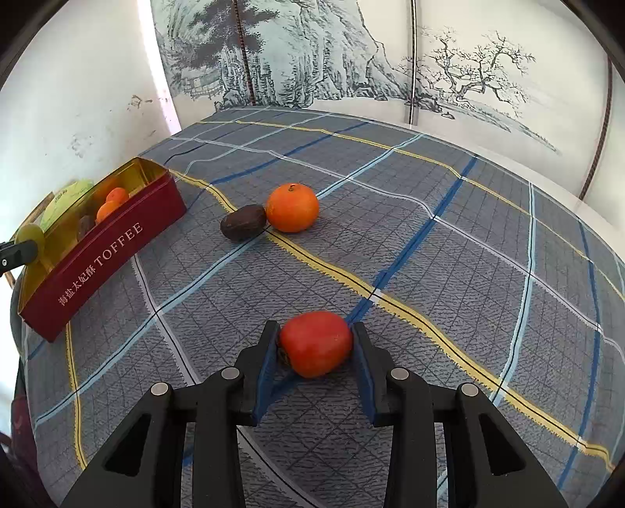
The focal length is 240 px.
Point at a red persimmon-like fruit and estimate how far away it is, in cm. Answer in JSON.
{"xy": [315, 344], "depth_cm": 10.1}
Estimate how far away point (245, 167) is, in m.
0.281
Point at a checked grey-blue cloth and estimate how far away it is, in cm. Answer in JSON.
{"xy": [430, 235], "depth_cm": 17.8}
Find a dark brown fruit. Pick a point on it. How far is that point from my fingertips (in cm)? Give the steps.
Where the fingertips would meet: at (315, 331), depth: about 12.9 cm
Dark brown fruit: at (243, 228), depth: about 17.1 cm
Forward = object depth - fingertip depth = 17.1 - 12.9 = 4.2 cm
Right of the fingertips: about -5.2 cm
Down from the fingertips: about -6.4 cm
Total distance = sqrt(forward^2 + right^2 + down^2) = sqrt(4.2^2 + (-5.2)^2 + (-6.4)^2) = 9.3 cm
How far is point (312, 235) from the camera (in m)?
0.187
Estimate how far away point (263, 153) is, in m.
0.306
